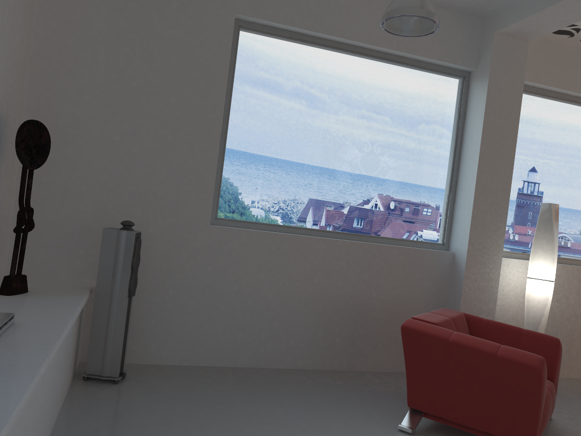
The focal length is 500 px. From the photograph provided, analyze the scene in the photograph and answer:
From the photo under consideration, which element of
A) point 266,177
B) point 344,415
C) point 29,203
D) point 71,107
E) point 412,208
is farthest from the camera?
point 412,208

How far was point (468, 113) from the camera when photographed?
4.97m

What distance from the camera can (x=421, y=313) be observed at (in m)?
4.86

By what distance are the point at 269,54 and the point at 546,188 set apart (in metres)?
3.25

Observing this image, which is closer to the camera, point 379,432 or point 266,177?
point 379,432

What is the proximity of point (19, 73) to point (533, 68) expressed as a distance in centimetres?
467

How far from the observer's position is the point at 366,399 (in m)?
3.96

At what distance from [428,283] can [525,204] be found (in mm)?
1440

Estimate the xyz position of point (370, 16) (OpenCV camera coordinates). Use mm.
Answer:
(727, -1835, 4590)

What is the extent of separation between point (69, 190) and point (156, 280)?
987 millimetres

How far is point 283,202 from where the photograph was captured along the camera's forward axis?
4.57 meters

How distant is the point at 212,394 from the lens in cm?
368

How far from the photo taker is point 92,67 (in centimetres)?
396

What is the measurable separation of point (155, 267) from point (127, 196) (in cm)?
62

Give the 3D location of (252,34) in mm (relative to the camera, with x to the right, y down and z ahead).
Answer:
(-332, -1610, 4428)

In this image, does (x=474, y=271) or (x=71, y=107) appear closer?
(x=71, y=107)

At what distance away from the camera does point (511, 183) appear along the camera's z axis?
485cm

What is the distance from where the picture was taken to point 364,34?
4580 millimetres

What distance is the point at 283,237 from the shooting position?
175 inches

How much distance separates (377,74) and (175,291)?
2.72 metres

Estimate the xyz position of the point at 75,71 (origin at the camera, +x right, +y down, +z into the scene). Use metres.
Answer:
(-1.68, -1.14, 3.93)

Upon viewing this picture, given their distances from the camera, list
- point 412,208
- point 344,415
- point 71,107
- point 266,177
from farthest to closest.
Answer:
point 412,208
point 266,177
point 71,107
point 344,415
